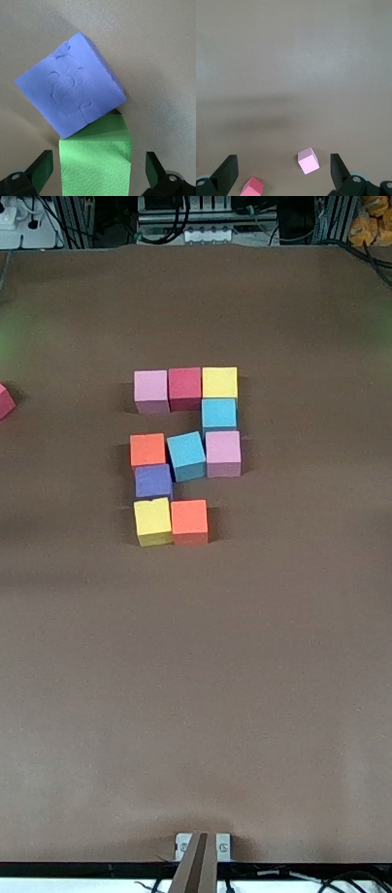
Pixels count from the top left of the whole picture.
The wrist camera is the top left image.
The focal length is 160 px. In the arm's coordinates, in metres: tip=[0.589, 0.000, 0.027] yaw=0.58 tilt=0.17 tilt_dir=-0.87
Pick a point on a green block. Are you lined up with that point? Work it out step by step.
Green block: at (96, 165)
Where the gripper would land: (99, 159)
Gap right in the picture ≈ -0.002 m
Gap up in the picture ≈ 0.012 m (measured in the arm's xy plane; from this camera angle, the point appears below the landing spot)
Picture right, in the arm's axes = (cos(yaw), sin(yaw)) = (cos(0.58), sin(0.58)) = (0.836, 0.548)
Picture up, in the arm's axes = (-sin(yaw), cos(yaw)) = (-0.548, 0.836)
Move = gap right · picture right + gap up · picture up = -0.002 · (0.836, 0.548) + 0.012 · (-0.548, 0.836) = (-0.008, 0.009) m
Target = tip + move = (0.589, 0.000) + (-0.008, 0.009) = (0.581, 0.009) m
Distance to move = √((-0.008)² + 0.009²) = 0.012 m
Lined up (within 0.02 m)? 0.012 < 0.02, so yes
